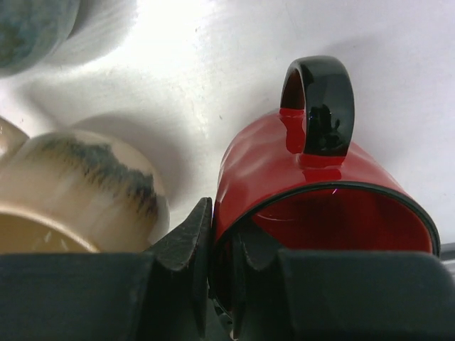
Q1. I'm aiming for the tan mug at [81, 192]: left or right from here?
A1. Left

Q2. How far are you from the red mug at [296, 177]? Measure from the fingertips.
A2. Around 2.4 in

